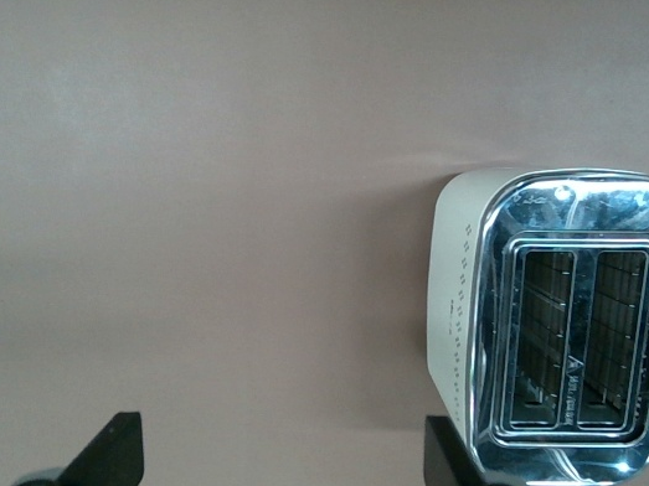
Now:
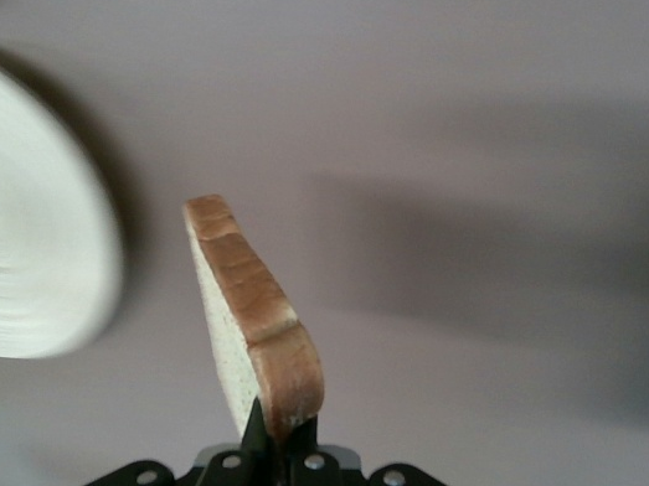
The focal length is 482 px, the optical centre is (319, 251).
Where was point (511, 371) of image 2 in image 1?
[269, 392]
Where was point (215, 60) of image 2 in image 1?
[27, 175]
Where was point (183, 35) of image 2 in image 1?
[4, 160]
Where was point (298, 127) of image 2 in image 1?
[88, 217]
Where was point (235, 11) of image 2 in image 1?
[40, 144]
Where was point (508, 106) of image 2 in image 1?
[222, 195]
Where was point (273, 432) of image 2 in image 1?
on the gripper
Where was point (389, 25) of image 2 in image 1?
[140, 149]
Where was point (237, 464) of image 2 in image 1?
on the gripper
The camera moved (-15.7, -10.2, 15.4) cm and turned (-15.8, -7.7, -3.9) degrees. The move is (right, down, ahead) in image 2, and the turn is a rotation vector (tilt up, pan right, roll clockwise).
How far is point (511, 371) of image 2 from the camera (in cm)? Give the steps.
In image 1: (269, 392)
Lens distortion: small
With the camera's turn undone = (269, 392) rotated by (15.8, 7.7, 3.9) degrees = (330, 253)
Parallax in x = 330 - 511 = -181 px
Pixels from centre = 330 - 319 = 11 px
Depth = (focal length * move right - pixels from centre * move ahead) / parallax = (482 * (-15.7) - 11 * 15.4) / (-181) = (-7567.4 - 169.4) / (-181) = -7736.8 / (-181) = 42.7 cm
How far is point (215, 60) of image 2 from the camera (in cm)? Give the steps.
In image 1: (27, 175)
Lens distortion: small
With the camera's turn undone = (27, 175) rotated by (15.8, 7.7, 3.9) degrees = (99, 21)
Parallax in x = 99 - 215 = -116 px
Pixels from centre = 99 - 319 = -220 px
Depth = (focal length * move right - pixels from centre * move ahead) / parallax = (482 * (-15.7) - (-220) * 15.4) / (-116) = (-7567.4 - (-3388)) / (-116) = -4179.4 / (-116) = 36.0 cm
